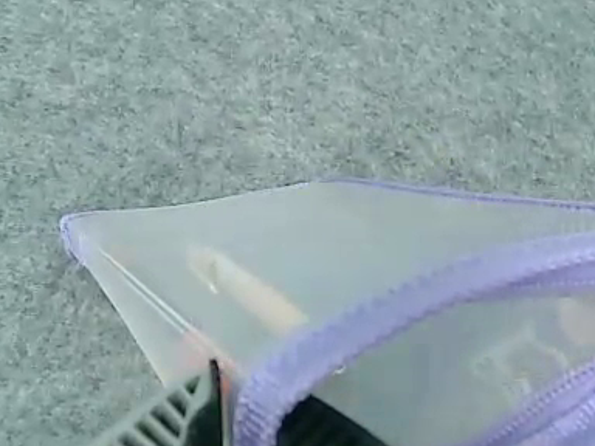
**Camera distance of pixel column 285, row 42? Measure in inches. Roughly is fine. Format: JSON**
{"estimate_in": 14}

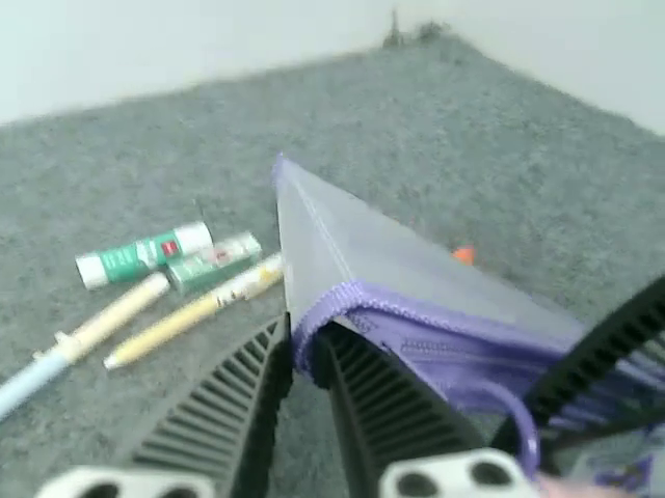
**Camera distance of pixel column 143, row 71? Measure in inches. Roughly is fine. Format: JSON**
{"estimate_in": 19}

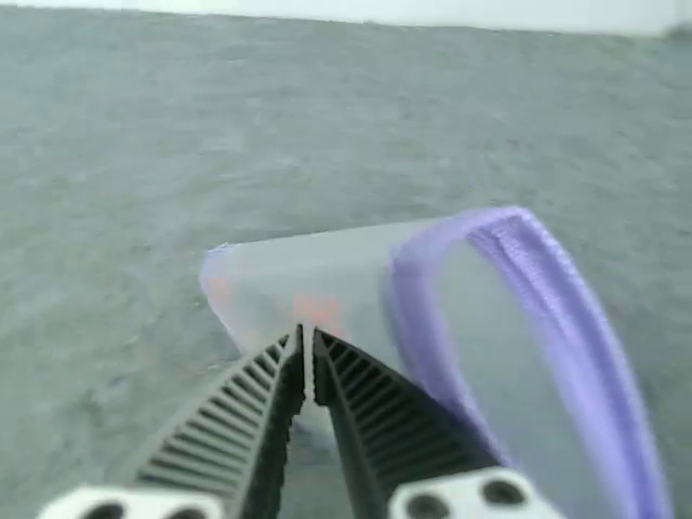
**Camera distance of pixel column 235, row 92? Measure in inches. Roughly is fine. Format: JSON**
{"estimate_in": 16}

